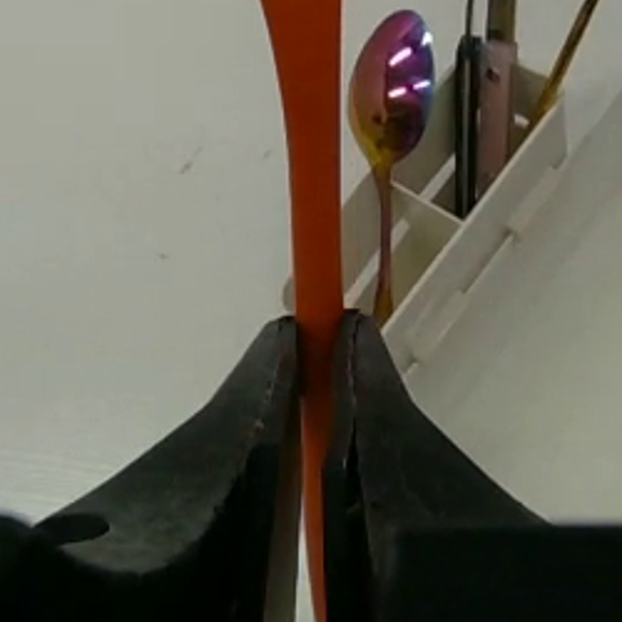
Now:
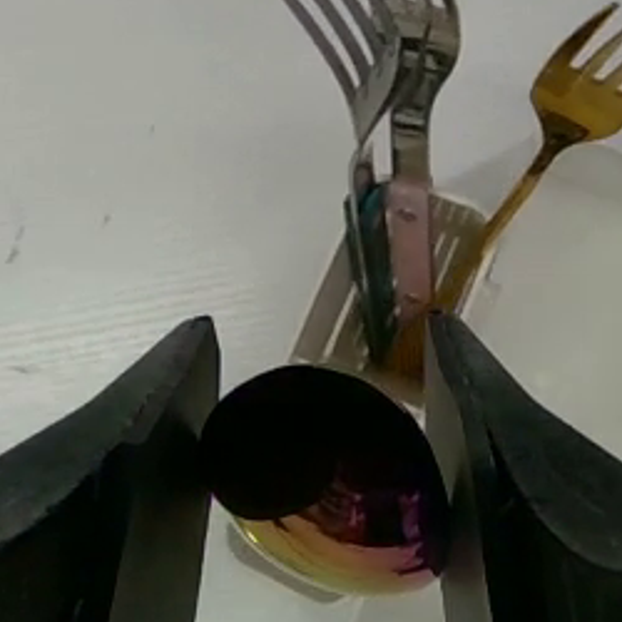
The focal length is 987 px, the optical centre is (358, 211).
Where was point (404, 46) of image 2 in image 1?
out of view
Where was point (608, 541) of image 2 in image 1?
on the gripper
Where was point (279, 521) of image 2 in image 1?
moved
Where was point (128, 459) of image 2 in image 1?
on the gripper
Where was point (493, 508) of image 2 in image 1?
on the gripper
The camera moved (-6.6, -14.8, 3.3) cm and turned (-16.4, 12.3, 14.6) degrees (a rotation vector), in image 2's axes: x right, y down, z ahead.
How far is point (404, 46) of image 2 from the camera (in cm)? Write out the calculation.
In image 1: out of view, so can't triangulate
Depth by eye ≈ 23.8 cm
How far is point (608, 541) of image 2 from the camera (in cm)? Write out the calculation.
In image 1: it moves with the camera, so can't triangulate
Depth by eye ≈ 6.8 cm
